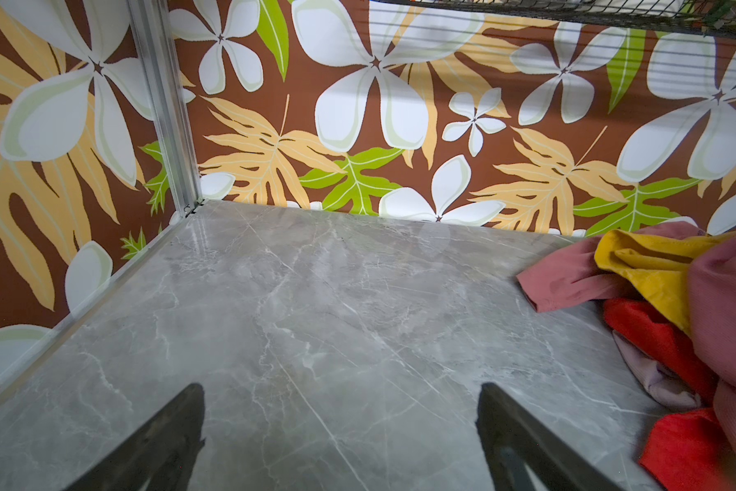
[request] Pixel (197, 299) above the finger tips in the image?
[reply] Yes.
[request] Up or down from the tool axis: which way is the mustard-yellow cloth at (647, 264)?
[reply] The gripper should go down.
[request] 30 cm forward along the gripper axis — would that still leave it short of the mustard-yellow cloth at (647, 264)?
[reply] no
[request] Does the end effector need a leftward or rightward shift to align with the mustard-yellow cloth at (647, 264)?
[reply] Right, no doubt.
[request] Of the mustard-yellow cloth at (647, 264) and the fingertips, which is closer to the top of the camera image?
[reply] The mustard-yellow cloth at (647, 264) is nearer the top of the camera image than the fingertips.
